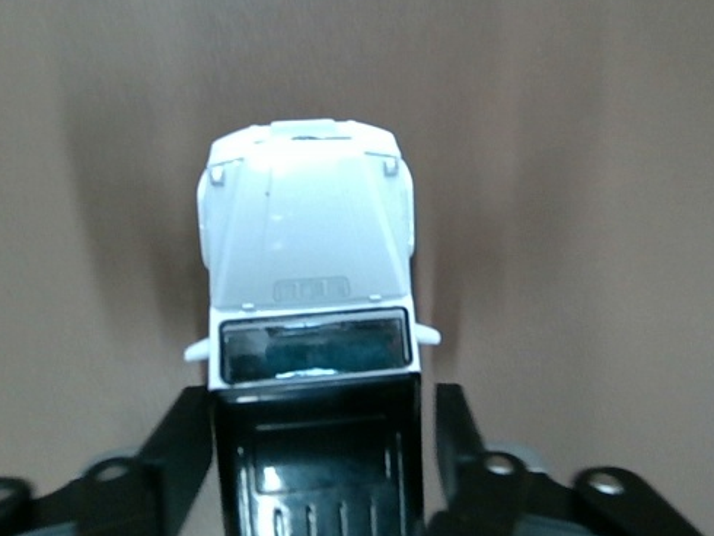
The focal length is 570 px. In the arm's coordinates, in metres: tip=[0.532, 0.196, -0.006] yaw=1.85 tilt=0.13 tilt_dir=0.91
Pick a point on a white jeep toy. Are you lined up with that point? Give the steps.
White jeep toy: at (309, 264)
Spot straight below the gripper: (324, 410)
Offset right in the image ≈ -0.003 m
Offset up in the image ≈ 0.053 m
Image right, in the arm's axes = (cos(yaw), sin(yaw)) = (cos(1.85), sin(1.85)) = (-0.276, 0.961)
Image up, in the arm's axes = (-sin(yaw), cos(yaw)) = (-0.961, -0.276)
Move = offset right × image right + offset up × image up = -0.003 × (-0.276, 0.961) + 0.053 × (-0.961, -0.276) = (-0.050, -0.018) m
New position = tip + move = (0.532, 0.196) + (-0.050, -0.018) = (0.482, 0.178) m
Length of the move = √((-0.050)² + (-0.018)²) = 0.053 m
Lined up (within 0.02 m)? 0.053 ≥ 0.02, so no
